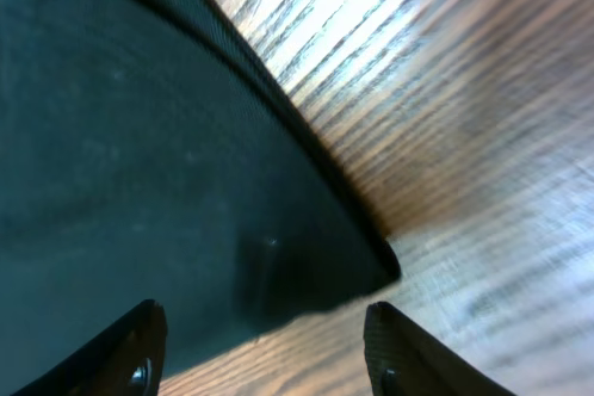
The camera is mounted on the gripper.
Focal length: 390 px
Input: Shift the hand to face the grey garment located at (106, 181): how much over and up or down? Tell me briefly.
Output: Just 5.8 centimeters left and 1.1 centimeters up.
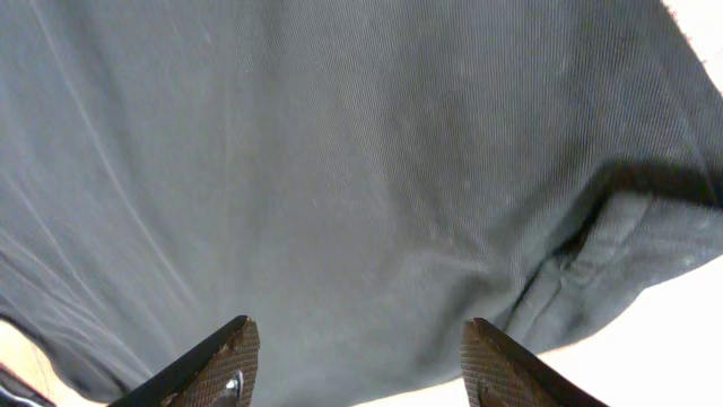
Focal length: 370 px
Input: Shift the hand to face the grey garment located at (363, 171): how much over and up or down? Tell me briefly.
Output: Just 0.2 centimeters right and 1.3 centimeters up.
